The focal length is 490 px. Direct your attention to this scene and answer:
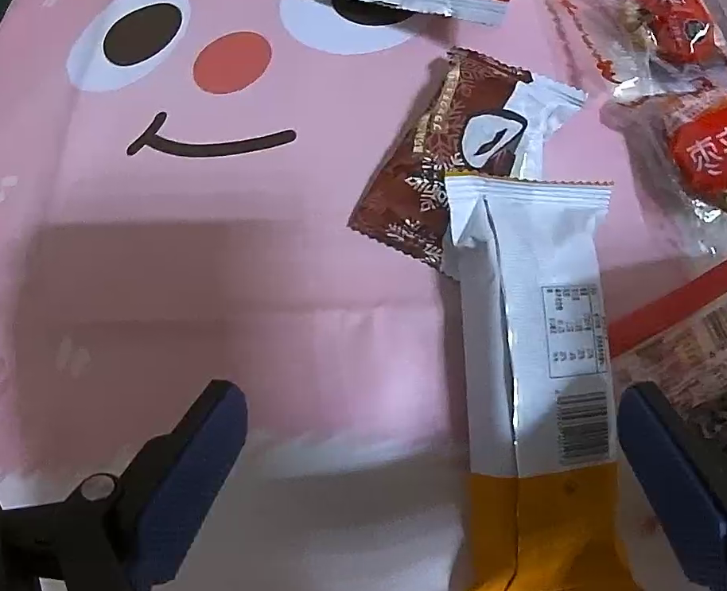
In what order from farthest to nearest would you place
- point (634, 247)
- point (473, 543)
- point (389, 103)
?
point (389, 103)
point (634, 247)
point (473, 543)

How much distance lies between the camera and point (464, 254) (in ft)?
0.457

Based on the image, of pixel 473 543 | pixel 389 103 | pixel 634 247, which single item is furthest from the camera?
pixel 389 103

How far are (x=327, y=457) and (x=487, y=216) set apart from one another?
8.3cm

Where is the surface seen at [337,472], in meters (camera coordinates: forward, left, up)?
(0.137, 0.008, -0.051)

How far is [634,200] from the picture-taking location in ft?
0.499

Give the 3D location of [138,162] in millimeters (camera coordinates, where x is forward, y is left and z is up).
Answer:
(169, 87, 48)

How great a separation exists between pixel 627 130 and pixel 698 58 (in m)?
0.047

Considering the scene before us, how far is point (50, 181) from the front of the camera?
0.559ft

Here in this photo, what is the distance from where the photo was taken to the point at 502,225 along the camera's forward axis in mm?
130

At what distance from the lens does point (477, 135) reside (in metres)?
0.143

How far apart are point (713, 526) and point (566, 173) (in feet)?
0.422

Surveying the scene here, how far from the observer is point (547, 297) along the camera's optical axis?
0.123m

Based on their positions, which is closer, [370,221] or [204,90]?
[370,221]

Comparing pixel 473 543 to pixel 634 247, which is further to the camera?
pixel 634 247

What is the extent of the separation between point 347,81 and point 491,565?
0.169 m

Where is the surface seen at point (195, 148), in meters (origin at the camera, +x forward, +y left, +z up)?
(0.168, 0.063, 0.053)

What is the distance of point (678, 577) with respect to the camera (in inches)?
4.61

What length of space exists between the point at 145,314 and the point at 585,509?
0.478 feet

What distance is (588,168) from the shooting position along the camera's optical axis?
6.15 inches

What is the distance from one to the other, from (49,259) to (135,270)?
0.043 m

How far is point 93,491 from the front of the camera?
0.236ft

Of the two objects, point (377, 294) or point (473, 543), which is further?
point (377, 294)
